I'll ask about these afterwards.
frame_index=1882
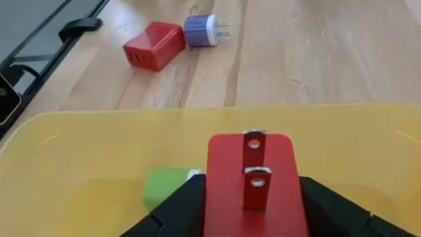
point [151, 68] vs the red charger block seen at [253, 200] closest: red charger block seen at [253, 200]
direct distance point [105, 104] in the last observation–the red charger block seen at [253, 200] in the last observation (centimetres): 27.6
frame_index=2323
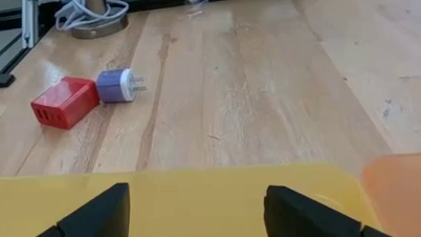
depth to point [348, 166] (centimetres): 26.0
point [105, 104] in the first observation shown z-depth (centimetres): 33.1
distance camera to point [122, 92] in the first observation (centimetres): 33.9
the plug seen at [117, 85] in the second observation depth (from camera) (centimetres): 34.2
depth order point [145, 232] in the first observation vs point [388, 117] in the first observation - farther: point [388, 117] in the first observation
